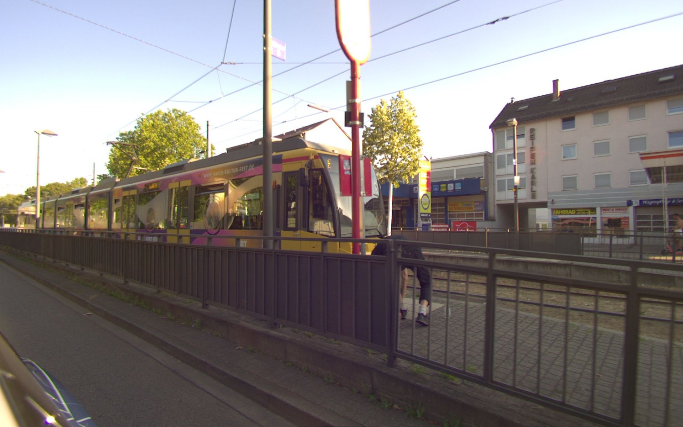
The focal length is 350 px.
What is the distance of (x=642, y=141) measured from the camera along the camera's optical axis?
1155 inches

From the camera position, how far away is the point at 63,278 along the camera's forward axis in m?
8.57

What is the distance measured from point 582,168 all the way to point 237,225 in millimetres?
33509

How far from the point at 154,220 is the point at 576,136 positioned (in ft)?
116

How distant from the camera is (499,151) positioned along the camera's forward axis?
3709 centimetres

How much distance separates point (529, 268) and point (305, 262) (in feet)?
21.1

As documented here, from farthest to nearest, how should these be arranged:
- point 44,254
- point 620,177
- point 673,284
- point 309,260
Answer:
point 620,177
point 44,254
point 673,284
point 309,260

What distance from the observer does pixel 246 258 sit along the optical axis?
27.1ft

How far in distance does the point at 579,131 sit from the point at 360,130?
121 ft

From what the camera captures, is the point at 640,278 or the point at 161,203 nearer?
the point at 640,278

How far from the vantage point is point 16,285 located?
27.6ft

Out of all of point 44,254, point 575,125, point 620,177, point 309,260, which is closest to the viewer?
point 309,260

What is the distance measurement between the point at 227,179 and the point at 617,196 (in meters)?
34.2

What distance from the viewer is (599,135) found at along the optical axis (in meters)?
31.3

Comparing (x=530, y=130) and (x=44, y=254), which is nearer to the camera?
(x=44, y=254)

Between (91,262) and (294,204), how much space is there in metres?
4.56

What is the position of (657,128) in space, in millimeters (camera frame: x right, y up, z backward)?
(25955, 6551, -28623)

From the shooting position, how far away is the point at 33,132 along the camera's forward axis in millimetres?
12948

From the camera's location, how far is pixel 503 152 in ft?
120

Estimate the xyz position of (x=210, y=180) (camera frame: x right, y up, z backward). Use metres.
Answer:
(-3.43, 0.85, -9.69)

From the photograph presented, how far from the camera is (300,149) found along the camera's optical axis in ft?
25.1

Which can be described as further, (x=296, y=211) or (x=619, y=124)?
(x=619, y=124)

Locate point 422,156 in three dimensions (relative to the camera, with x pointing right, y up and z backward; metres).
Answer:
(3.56, 2.26, -14.71)
